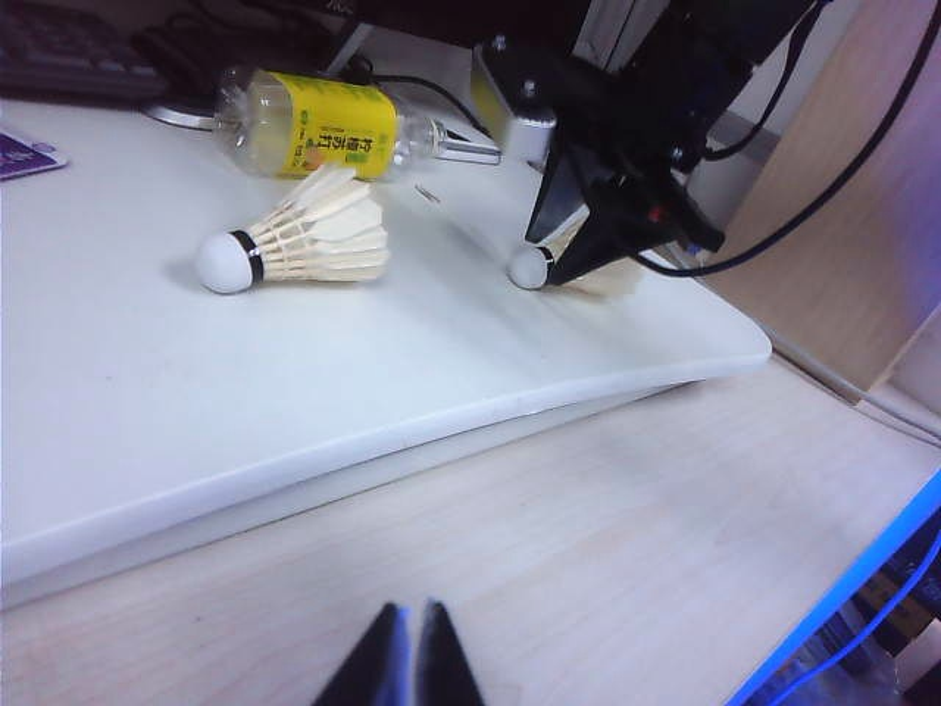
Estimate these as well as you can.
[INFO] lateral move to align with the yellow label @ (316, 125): 10.1 cm to the left.
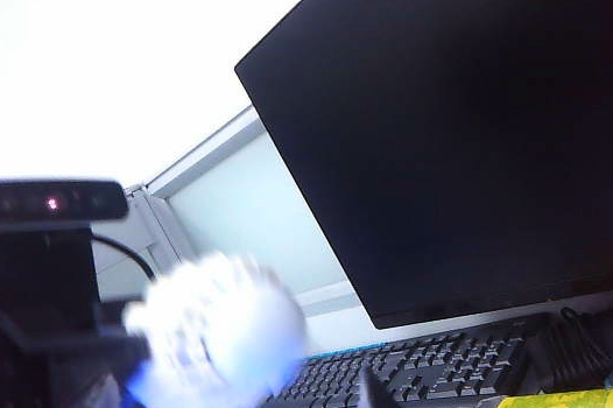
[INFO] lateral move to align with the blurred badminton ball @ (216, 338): 1.6 cm to the left.
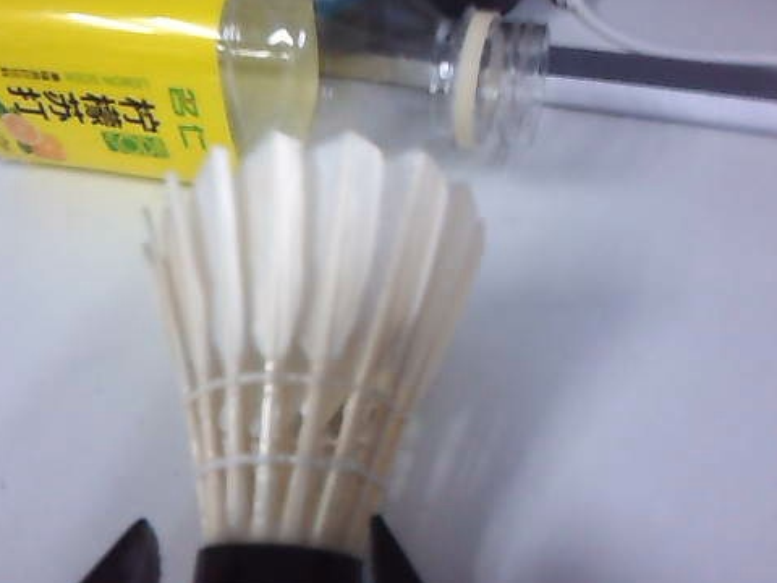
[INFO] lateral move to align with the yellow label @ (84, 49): 5.2 cm to the left.
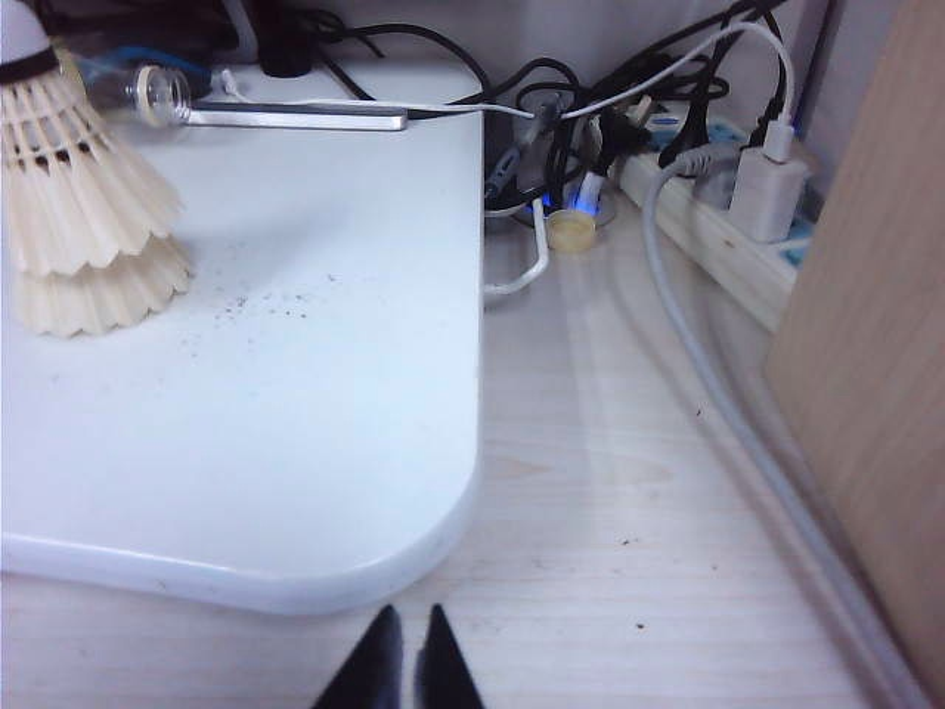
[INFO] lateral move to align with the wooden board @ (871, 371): 14.2 cm to the right.
